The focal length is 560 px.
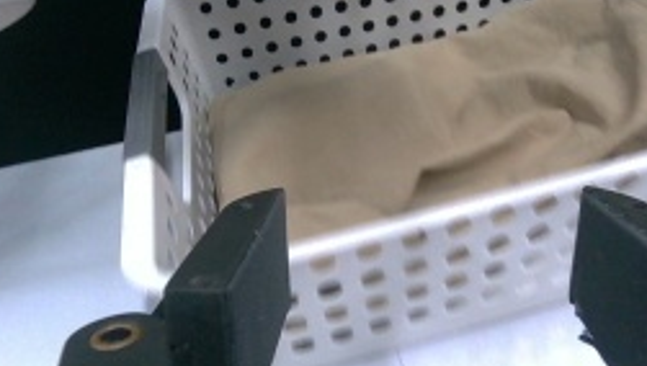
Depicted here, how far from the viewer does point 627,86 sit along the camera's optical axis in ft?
0.782

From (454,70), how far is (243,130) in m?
0.115

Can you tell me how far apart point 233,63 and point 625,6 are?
0.215m

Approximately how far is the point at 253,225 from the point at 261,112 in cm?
21.1

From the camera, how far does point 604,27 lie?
0.269 meters

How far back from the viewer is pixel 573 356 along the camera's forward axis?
0.687ft

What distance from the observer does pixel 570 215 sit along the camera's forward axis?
181 millimetres

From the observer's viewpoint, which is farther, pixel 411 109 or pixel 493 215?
pixel 411 109

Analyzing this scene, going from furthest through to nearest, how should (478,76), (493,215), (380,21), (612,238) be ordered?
(380,21), (478,76), (493,215), (612,238)

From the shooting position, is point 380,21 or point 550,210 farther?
point 380,21

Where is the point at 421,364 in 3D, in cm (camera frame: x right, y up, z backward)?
(3.9, -7.3, -21.9)

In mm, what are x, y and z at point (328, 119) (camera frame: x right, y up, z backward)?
(3, 32, -286)

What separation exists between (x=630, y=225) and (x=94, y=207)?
29.0 centimetres

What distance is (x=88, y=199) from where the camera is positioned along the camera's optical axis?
32.2 cm

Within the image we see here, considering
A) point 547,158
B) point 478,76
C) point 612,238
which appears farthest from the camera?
point 478,76

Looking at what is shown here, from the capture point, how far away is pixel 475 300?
0.210 m

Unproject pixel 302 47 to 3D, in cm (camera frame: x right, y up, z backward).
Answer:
(-1.1, 8.2, -34.4)

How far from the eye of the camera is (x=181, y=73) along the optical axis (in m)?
0.297

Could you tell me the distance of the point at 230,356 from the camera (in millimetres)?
74

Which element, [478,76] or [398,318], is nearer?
[398,318]

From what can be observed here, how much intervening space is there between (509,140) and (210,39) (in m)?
0.177

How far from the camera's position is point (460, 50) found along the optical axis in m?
0.303

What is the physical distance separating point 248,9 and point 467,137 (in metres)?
0.145
